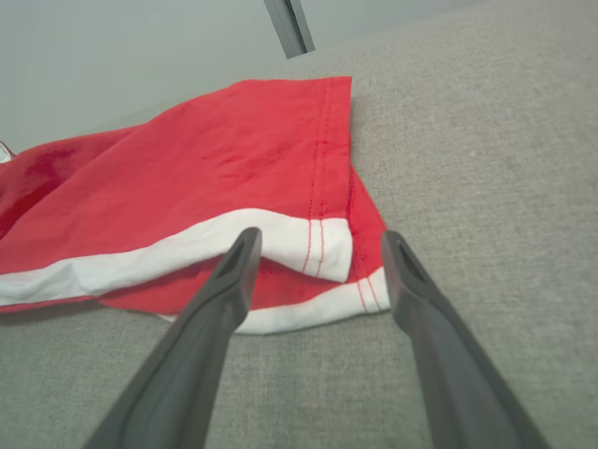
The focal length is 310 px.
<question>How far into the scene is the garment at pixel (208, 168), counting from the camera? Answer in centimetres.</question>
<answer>about 19.0 centimetres</answer>
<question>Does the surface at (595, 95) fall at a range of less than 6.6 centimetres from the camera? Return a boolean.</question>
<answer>false</answer>
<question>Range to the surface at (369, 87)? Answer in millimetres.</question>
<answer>about 220 millimetres</answer>
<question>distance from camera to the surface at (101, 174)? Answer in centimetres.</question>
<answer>about 21.8 centimetres</answer>
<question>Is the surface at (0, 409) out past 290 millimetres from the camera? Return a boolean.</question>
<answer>false</answer>
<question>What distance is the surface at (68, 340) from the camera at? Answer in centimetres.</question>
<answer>about 17.4 centimetres</answer>
